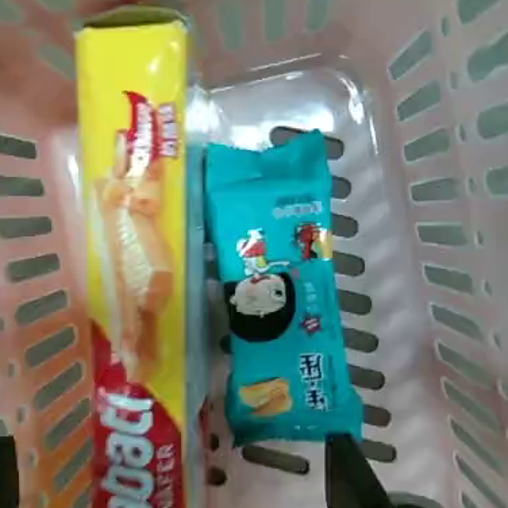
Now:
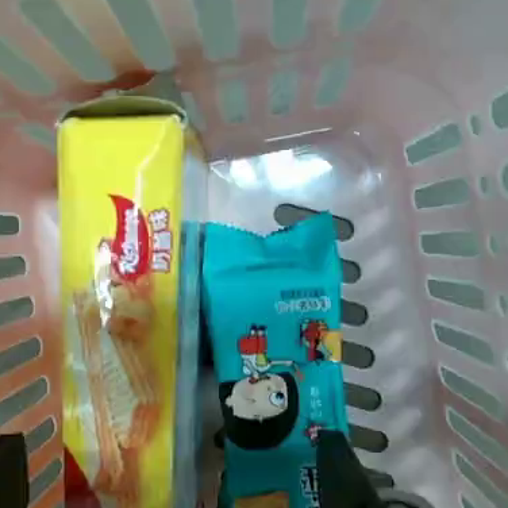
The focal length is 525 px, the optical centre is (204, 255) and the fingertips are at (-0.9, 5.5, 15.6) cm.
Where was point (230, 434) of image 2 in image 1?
[234, 329]
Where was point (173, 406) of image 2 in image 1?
[184, 275]
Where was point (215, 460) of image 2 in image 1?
[222, 363]
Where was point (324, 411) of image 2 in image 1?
[319, 304]
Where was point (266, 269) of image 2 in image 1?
[263, 180]
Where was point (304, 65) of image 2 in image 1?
out of view
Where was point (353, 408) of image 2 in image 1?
[346, 313]
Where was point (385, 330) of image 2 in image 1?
[374, 241]
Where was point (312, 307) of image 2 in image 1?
[306, 211]
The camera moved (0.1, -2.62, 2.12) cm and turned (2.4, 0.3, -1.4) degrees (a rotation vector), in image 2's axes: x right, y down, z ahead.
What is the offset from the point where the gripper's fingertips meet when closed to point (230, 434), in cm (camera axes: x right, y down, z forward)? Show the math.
In image 1: (234, 329)
Lens distortion: small
With the camera's turn undone = (234, 329) rotated by (-2.4, -0.3, 1.4) degrees = (229, 352)
Disparity in y = 352 - 434 = -82 px
Pixels from centre = 352 - 255 = 97 px
Depth = (focal length × move down - pixels from centre × move ahead) / disparity = (525 × (-2.62) - 97 × 2.12) / (-82) = (-1375.5 - 205.64) / (-82) = -1581.14 / (-82) = 19.3 cm
Right of the camera = (x - centre x) × depth / focal length = (230 - 204) × 19.3 / 525 = 1.0 cm
Down from the camera = (y - centre y) × depth / focal length = (434 - 255) × 19.3 / 525 = 6.6 cm
From the fingertips = (right, down, depth) - fingertips = (1.0, 6.6, 19.3) - (-0.9, 5.5, 15.6) = (1.9, 1.1, 3.7) cm
Is that point where the fingertips would close? no
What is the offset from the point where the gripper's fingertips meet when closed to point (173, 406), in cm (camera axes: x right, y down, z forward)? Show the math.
In image 1: (184, 275)
Lens distortion: small
With the camera's turn undone = (184, 275) rotated by (-2.4, -0.3, 1.4) degrees = (180, 297)
Disparity in y = 297 - 406 = -109 px
Pixels from centre = 297 - 255 = 42 px
Depth = (focal length × move down - pixels from centre × move ahead) / disparity = (525 × (-2.62) - 42 × 2.12) / (-109) = (-1375.5 - 89.04) / (-109) = -1464.54 / (-109) = 13.4 cm
Right of the camera = (x - centre x) × depth / focal length = (173 - 204) × 13.4 / 525 = -0.8 cm
Down from the camera = (y - centre y) × depth / focal length = (406 - 255) × 13.4 / 525 = 3.9 cm
From the fingertips = (right, down, depth) - fingertips = (-0.8, 3.9, 13.4) - (-0.9, 5.5, 15.6) = (0.1, -1.6, -2.2) cm
Is that point where the fingertips would close? maybe
